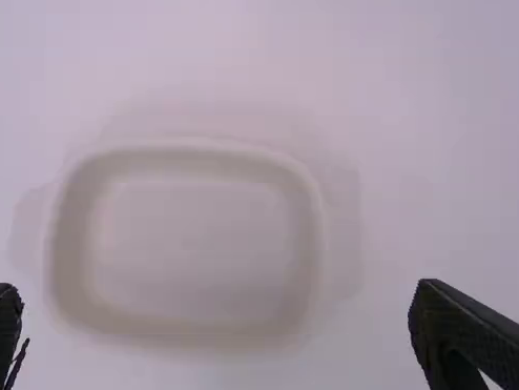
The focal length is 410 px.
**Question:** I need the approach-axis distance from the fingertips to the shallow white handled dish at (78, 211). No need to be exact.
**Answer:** 0.19 metres

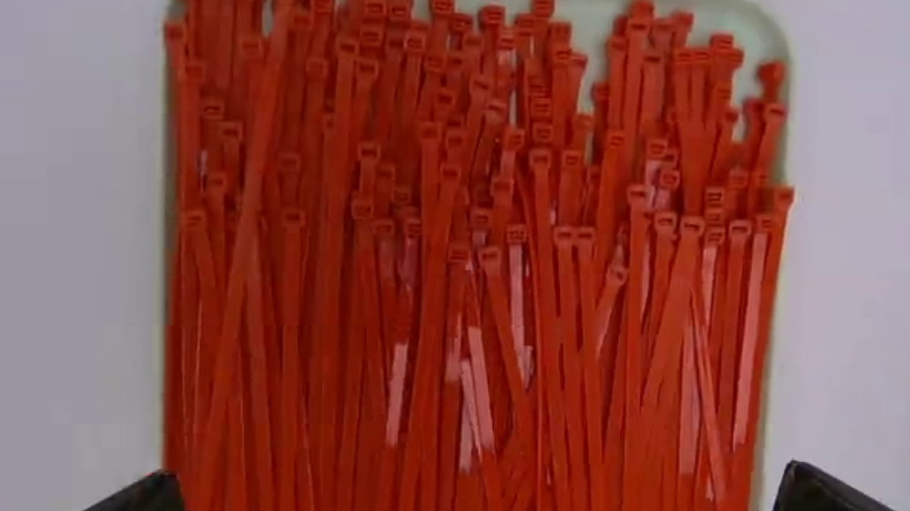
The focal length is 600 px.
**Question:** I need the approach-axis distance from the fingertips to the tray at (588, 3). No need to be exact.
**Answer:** 0.21 metres

